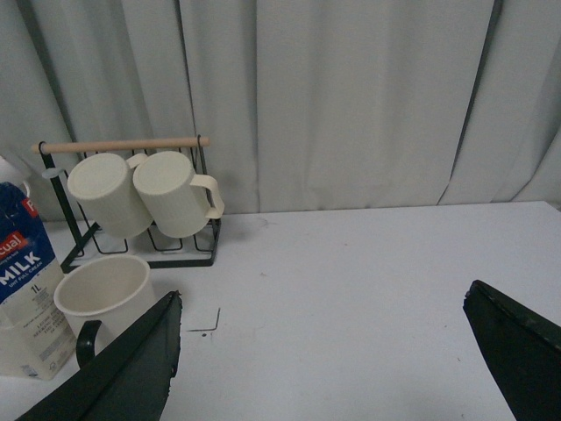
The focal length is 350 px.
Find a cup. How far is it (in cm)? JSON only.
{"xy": [170, 189], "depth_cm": 41.6}
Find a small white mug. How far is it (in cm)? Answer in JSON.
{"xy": [100, 181], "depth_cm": 42.1}
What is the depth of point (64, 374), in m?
0.373
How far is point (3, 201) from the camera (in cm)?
29.2
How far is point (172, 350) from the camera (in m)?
0.091
